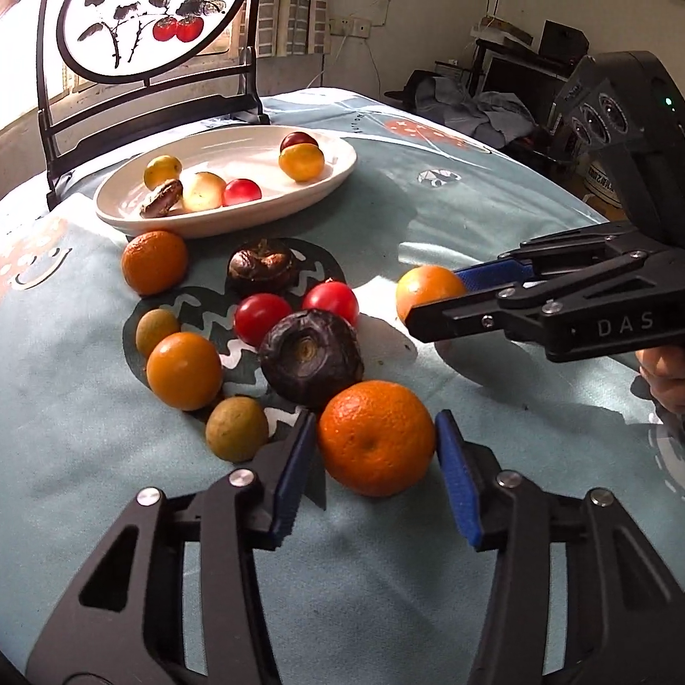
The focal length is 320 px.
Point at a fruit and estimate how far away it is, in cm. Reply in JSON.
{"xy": [185, 364], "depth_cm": 12.2}
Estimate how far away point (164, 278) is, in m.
0.165
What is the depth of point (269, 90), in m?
0.879
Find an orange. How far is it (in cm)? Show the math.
Position in the image: (375, 429)
Edges: (322, 454), (432, 422)
Apparent size = √((432 − 322)² + (454 − 422)²) = 115 px
Physical size ≈ 4.1 cm
Depth = focal length × physical size ÷ apparent size = 320 × 4.1 ÷ 115 = 11.4 cm
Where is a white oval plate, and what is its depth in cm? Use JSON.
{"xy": [232, 153], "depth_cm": 31.7}
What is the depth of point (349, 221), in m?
0.249
